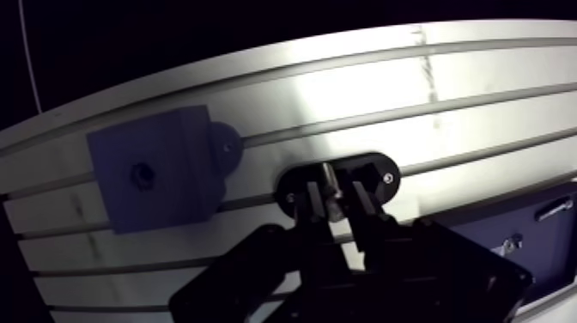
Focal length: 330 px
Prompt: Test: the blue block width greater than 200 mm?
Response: nope

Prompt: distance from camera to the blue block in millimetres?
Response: about 198 mm

